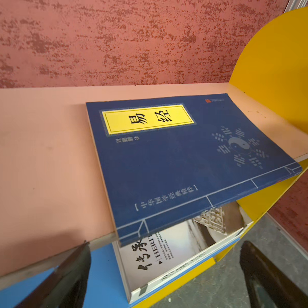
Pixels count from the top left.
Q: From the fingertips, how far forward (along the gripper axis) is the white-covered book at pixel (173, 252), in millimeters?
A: 128
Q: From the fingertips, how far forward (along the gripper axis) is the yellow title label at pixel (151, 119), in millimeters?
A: 111
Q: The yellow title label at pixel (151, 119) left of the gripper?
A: yes
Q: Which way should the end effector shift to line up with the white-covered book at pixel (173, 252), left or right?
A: right
